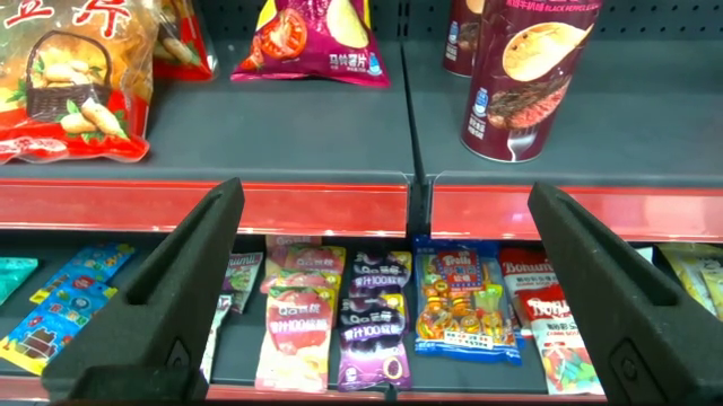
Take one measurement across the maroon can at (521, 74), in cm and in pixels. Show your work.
Physical size: about 6.3 cm
Edges: (475, 67), (568, 83)
Apparent size = sqrt((568 - 475)^2 + (83 - 67)^2) = 94 px
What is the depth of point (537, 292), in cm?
63.0
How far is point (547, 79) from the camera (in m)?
0.243
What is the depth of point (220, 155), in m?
0.261
